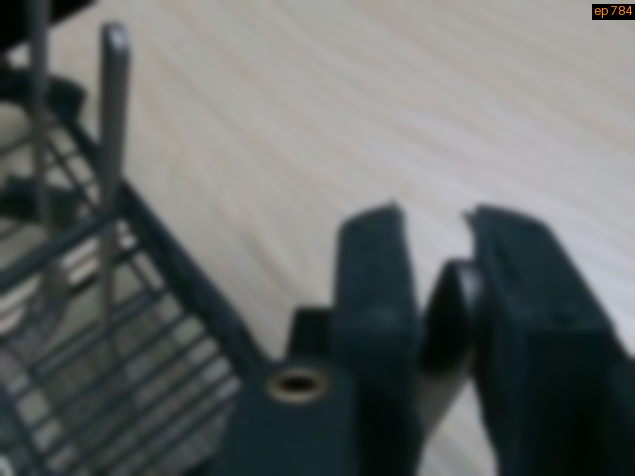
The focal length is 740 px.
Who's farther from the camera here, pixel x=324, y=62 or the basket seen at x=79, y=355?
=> pixel x=324, y=62
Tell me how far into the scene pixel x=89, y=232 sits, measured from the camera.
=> about 188 millimetres
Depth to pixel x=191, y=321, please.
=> about 341 millimetres
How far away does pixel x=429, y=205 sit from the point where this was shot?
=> about 355 millimetres
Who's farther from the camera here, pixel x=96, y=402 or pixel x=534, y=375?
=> pixel x=96, y=402
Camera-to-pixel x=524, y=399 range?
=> about 78 millimetres
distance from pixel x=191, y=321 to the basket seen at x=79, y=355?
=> about 51 millimetres
